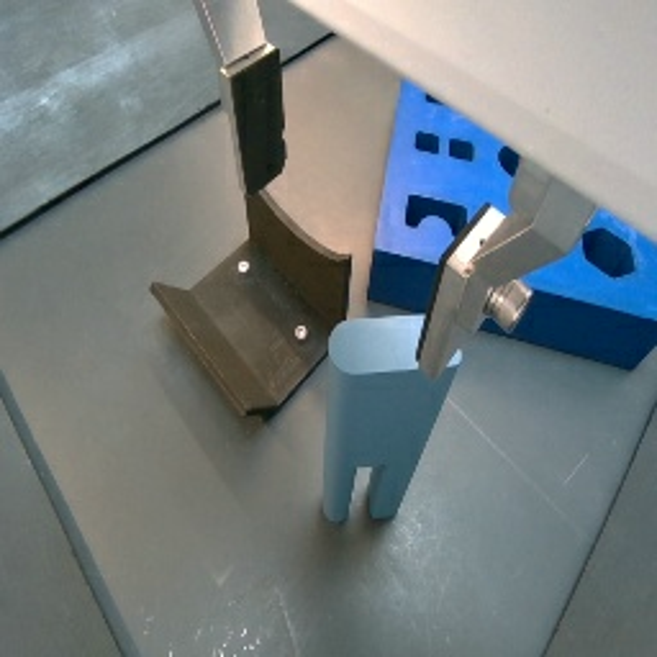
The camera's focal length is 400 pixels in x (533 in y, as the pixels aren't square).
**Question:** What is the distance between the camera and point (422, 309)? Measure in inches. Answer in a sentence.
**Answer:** From the viewpoint of this photo, point (422, 309) is 14 in away.

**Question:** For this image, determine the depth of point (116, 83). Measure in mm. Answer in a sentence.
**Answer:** Looking through the camera, point (116, 83) is about 430 mm away.

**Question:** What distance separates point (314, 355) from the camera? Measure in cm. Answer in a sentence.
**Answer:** The camera is separated from point (314, 355) by 33 cm.

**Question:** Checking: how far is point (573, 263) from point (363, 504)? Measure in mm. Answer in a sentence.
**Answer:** Going straight from point (573, 263) to point (363, 504) covers 219 mm.

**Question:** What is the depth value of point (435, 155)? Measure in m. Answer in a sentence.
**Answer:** From where the picture was taken, point (435, 155) is about 0.37 m away.

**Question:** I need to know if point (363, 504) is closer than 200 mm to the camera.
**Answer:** no

